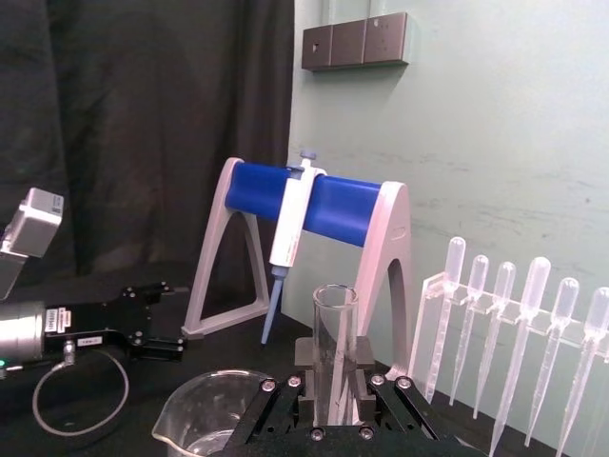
The depth of the tube located at (335,325) is 13.7 cm.
The depth of the point at (425,148) is 77.0 cm.
Relative to the camera, the point at (375,19) sits at a depth of 75.8 cm.
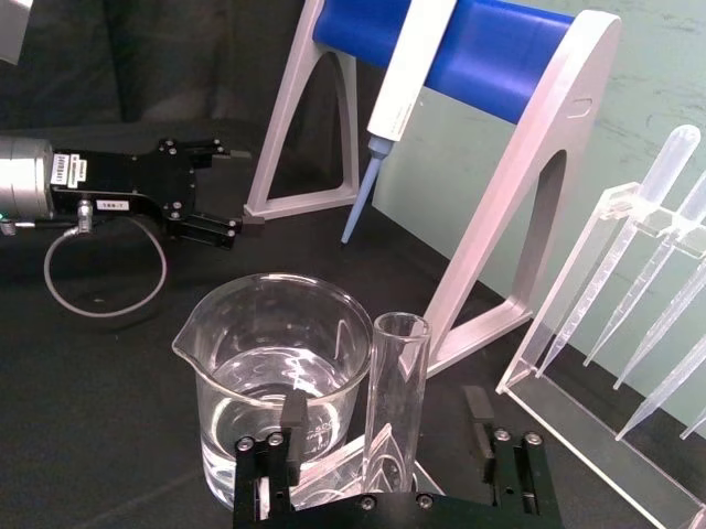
The depth of the point at (630,341) is 67.6 cm.
The depth of the point at (345,165) is 58.1 cm.
Relative to the camera, the point at (666,457) sits at a depth of 34.0 cm.
